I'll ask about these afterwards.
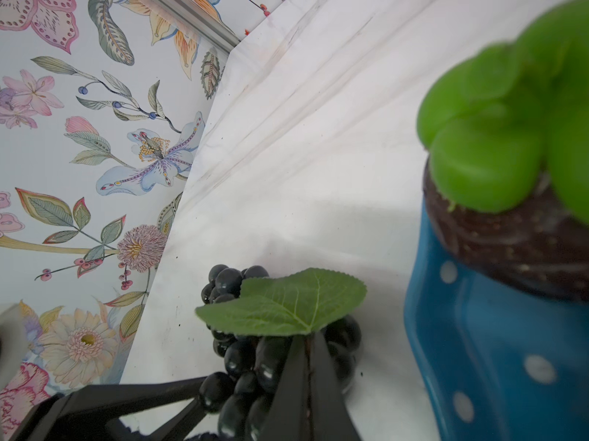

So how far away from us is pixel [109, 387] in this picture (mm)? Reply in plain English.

It's roughly 160 millimeters from the lens.

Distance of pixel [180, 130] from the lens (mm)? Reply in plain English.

About 521 millimeters.

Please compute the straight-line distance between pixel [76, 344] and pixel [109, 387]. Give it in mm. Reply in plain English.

Straight line: 446 millimeters.

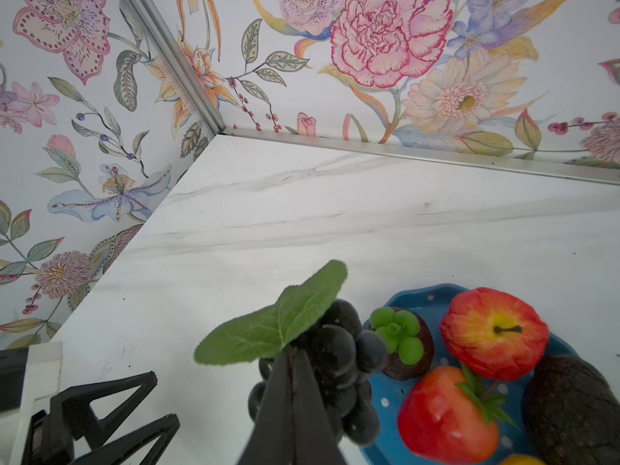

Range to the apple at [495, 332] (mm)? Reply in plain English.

Estimated at 219 millimeters.

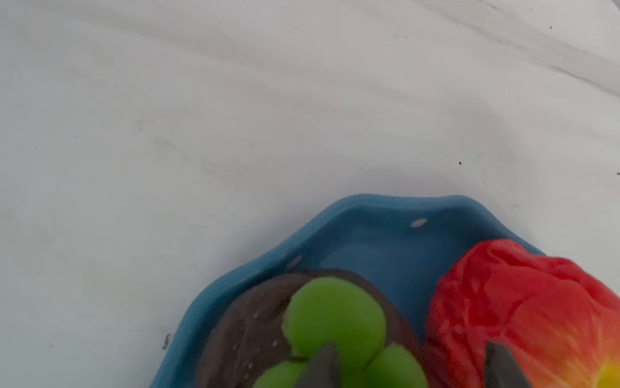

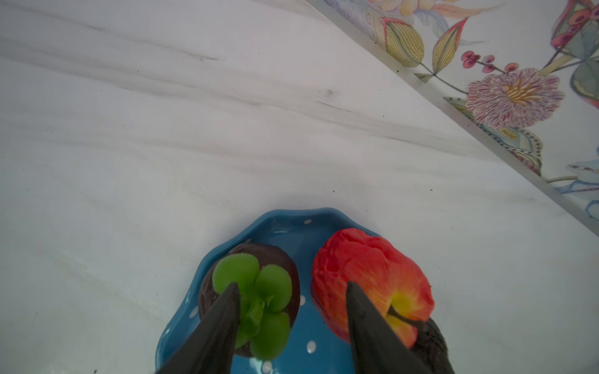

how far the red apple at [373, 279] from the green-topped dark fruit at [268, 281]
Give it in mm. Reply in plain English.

That's roughly 57 millimeters.

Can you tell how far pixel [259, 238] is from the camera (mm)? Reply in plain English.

The camera is 159 millimeters from pixel [259, 238].

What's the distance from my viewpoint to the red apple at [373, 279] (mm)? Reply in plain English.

I'd say 114 millimeters.

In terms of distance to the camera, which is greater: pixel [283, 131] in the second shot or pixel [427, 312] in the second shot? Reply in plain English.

Pixel [283, 131] in the second shot, by depth.

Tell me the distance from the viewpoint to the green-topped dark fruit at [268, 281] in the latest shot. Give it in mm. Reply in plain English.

Around 107 millimeters.

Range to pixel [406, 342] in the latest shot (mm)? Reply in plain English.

Roughly 112 millimeters.

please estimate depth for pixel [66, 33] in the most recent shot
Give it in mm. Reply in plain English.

That's 167 millimeters.

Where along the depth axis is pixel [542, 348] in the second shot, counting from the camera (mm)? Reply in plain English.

Looks like 219 millimeters.

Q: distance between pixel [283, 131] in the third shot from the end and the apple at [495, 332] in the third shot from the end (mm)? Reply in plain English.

Looks like 497 millimeters.

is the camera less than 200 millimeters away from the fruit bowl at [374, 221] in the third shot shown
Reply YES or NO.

YES

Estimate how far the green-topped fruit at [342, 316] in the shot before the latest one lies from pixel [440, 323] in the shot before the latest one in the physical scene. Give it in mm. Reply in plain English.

About 62 millimeters apart.

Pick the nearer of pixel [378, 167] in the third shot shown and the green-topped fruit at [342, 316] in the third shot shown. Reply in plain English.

The green-topped fruit at [342, 316] in the third shot shown.

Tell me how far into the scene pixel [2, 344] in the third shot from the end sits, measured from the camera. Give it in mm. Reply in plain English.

Somewhere near 414 millimeters.

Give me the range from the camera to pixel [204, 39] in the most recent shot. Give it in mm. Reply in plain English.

Somewhere near 197 millimeters.

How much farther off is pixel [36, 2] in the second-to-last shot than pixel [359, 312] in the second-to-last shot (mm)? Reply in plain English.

About 50 millimeters further away.

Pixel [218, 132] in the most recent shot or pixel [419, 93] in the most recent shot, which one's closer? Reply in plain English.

Closer: pixel [218, 132] in the most recent shot

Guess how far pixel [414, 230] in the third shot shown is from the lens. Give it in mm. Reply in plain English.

Its depth is about 167 millimeters.

